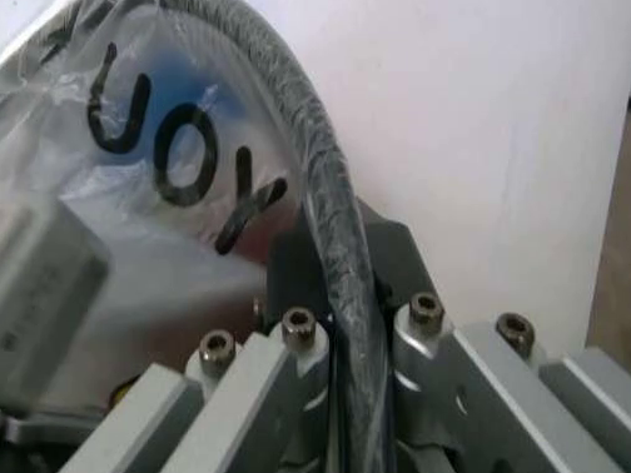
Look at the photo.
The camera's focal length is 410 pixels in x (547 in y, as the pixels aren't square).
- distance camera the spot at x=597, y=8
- 16.5 inches
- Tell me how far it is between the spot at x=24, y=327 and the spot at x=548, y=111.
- 19.1 inches
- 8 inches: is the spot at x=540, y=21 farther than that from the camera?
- Yes
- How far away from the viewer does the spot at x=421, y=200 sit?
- 18.3 inches
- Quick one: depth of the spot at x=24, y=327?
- 4.2 inches
